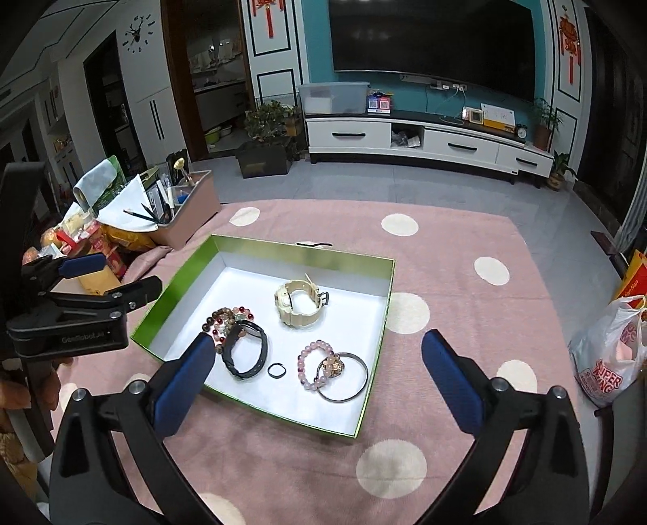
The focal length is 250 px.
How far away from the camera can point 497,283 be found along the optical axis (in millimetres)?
330

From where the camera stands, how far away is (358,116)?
1476 mm

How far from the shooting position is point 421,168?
1665 mm

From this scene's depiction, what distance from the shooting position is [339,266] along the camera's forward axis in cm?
32.2

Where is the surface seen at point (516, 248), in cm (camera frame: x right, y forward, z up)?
(38.9, 38.2, 2.7)

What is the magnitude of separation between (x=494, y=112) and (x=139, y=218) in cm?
229.6

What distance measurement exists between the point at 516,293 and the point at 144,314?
0.624 m

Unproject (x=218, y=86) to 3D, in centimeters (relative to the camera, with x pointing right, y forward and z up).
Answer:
(-136.1, 249.7, 235.0)

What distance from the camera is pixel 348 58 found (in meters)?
1.378

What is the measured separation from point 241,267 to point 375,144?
1.561 metres

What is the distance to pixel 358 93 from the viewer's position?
4.526 ft

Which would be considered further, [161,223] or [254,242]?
[161,223]

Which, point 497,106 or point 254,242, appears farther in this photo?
point 497,106

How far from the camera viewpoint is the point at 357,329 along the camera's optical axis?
1.000ft

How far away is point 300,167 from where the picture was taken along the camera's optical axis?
1.798 meters

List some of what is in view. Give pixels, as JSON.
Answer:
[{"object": "green-rimmed box", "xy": [376, 351]}, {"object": "pink bead bracelet", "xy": [313, 366]}, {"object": "silver bangle", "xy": [346, 378]}, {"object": "small black ring", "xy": [277, 370]}]

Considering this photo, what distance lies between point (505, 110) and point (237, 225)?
2188 millimetres

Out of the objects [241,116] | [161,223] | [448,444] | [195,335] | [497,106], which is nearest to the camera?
[448,444]
